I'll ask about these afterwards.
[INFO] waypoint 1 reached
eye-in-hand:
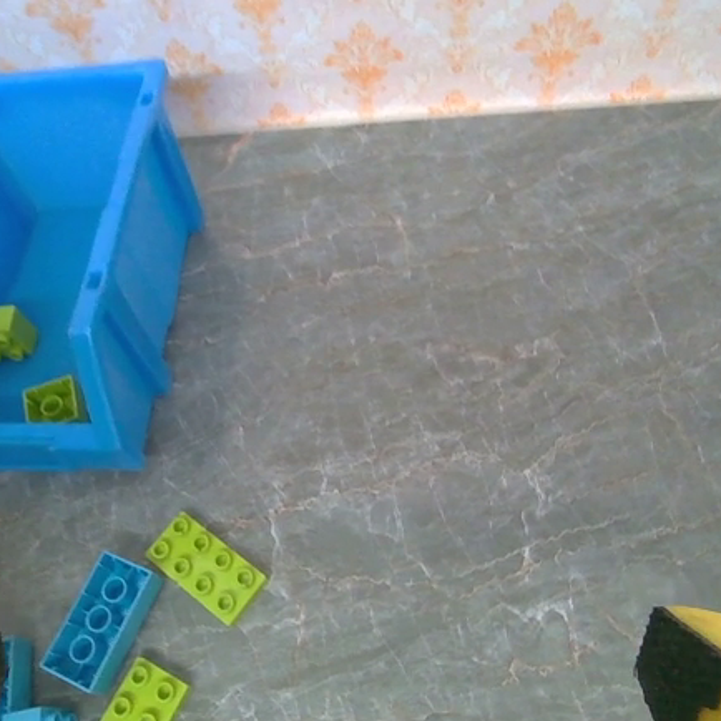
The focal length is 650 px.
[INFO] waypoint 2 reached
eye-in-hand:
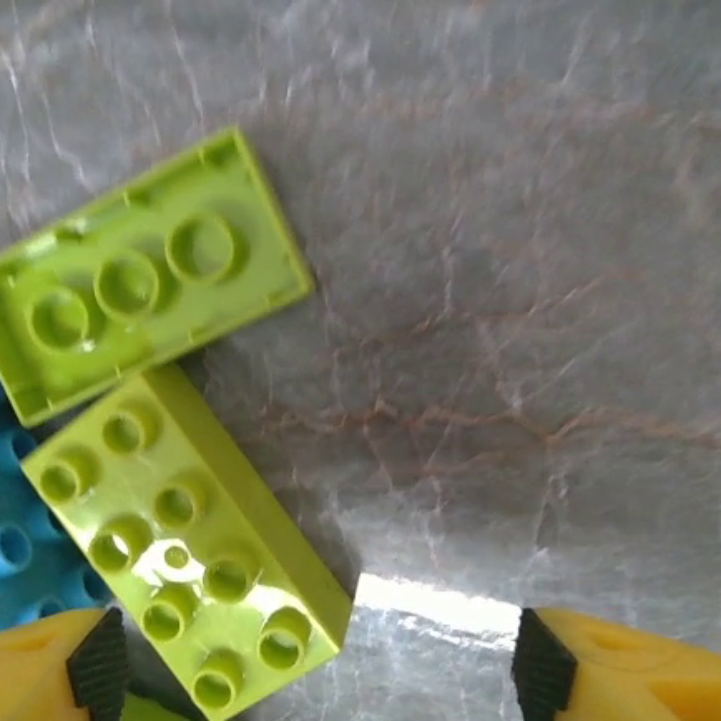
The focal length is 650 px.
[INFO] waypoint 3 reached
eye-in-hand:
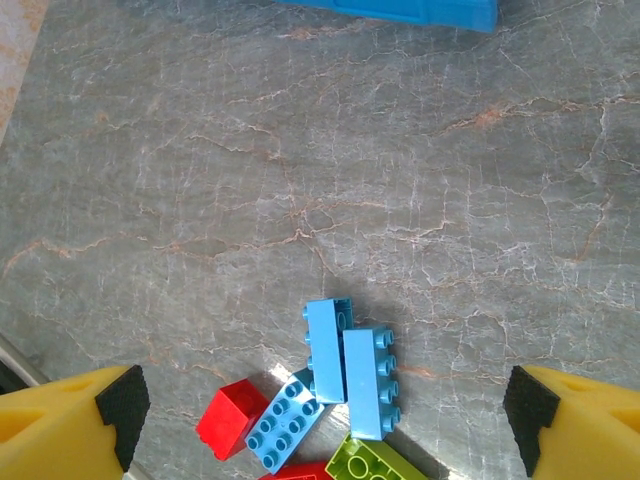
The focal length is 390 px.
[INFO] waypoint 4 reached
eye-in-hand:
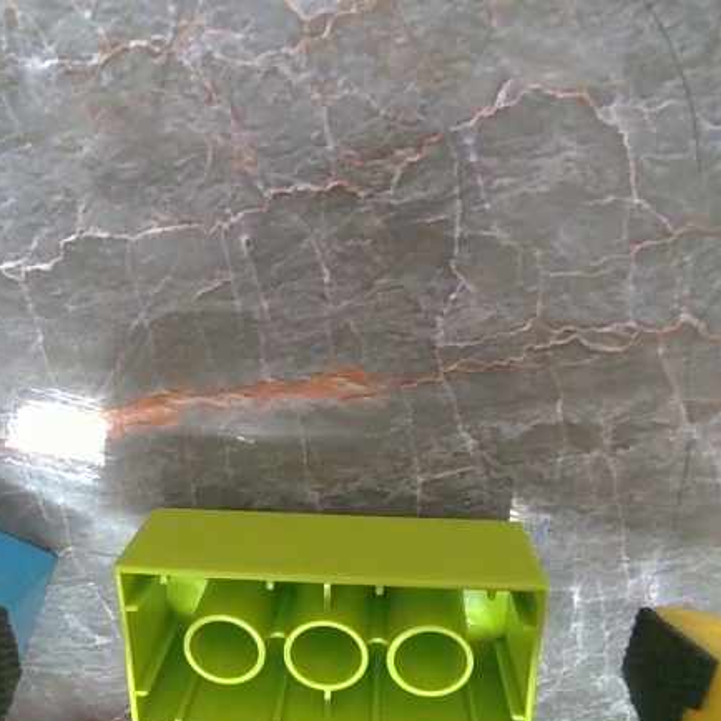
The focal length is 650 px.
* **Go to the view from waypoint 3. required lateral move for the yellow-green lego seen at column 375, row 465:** right
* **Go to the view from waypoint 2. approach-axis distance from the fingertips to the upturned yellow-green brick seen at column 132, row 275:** 53 mm
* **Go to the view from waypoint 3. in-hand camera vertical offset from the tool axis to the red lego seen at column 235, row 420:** 157 mm down
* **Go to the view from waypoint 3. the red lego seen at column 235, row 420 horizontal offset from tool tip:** 61 mm to the left
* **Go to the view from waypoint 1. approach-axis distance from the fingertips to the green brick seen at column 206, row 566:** 207 mm
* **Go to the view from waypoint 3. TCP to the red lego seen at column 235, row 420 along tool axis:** 115 mm
